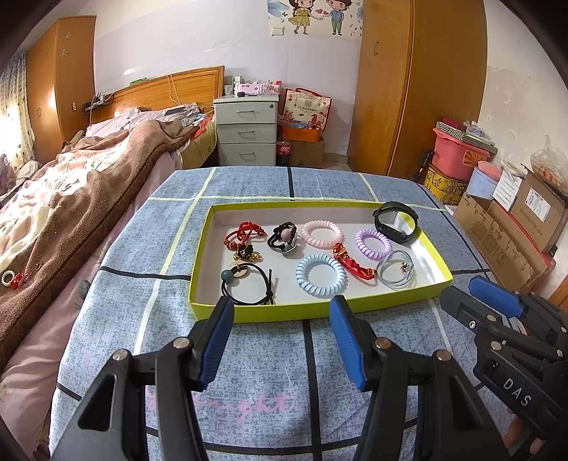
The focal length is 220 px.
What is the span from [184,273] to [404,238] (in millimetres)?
287

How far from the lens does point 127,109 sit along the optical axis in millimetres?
1299

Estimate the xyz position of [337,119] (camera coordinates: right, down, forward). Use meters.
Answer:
(0.473, -1.033, 1.553)

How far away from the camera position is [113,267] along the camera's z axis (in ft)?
0.707

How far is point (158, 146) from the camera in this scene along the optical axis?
26.31 inches

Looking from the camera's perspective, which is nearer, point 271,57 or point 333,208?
point 333,208

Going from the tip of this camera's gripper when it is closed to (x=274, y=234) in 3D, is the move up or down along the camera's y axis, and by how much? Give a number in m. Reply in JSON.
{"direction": "up", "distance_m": 0.047}

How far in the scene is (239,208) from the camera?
277mm

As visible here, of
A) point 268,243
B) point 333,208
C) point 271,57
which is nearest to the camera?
point 268,243

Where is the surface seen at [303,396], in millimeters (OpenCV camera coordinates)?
(18, 119, 139)

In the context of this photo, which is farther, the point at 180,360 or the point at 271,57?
the point at 271,57

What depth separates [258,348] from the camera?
0.171 meters

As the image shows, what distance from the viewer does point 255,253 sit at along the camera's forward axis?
242mm

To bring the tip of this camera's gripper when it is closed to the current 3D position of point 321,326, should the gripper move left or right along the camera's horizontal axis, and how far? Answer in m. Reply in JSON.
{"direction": "right", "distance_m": 0.037}

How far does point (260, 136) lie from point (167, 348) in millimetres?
1387

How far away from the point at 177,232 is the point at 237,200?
111mm

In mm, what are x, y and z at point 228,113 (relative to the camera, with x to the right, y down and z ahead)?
(-313, -792, 1122)

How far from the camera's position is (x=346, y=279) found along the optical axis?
22.9 cm

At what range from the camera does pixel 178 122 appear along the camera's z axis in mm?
1102

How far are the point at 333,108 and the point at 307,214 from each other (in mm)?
1654

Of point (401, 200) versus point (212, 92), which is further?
point (212, 92)

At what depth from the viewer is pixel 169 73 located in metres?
1.213

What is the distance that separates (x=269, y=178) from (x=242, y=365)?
0.324 meters

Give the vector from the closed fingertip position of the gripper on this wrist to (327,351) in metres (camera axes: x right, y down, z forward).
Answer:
(0.041, 0.057, 0.038)

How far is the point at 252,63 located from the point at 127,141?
3.776ft

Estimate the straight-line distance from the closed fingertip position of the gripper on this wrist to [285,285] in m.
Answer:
0.090

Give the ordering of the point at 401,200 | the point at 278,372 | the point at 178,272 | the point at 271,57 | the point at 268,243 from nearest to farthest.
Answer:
the point at 278,372 < the point at 178,272 < the point at 268,243 < the point at 401,200 < the point at 271,57
